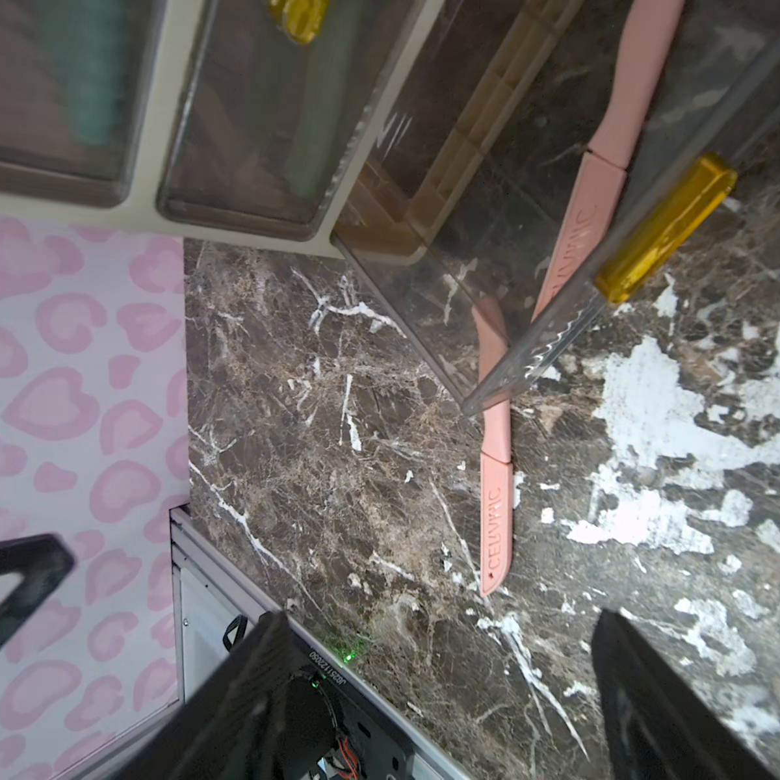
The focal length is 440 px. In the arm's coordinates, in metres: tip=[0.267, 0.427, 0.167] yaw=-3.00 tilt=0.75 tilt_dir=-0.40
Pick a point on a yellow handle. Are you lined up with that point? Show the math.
Yellow handle: pixel (704, 188)
Going straight down, the gripper lands at: (635, 478)
Gap right in the picture ≈ 0.031 m
Gap up in the picture ≈ 0.106 m
Picture right, in the arm's axes = (cos(yaw), sin(yaw)) = (cos(-3.00), sin(-3.00)) = (-0.990, -0.141)
Picture up, in the arm's axes = (-sin(yaw), cos(yaw)) = (0.141, -0.990)
Move = gap right * picture right + gap up * picture up = 0.031 * (-0.990, -0.141) + 0.106 * (0.141, -0.990) = (-0.016, -0.109) m
Target = tip + move = (0.267, 0.427) + (-0.016, -0.109) = (0.251, 0.318) m
Length of the move = sqrt((-0.016)^2 + (-0.109)^2) = 0.110 m
Lined up (within 0.02 m)? 0.110 >= 0.02, so no
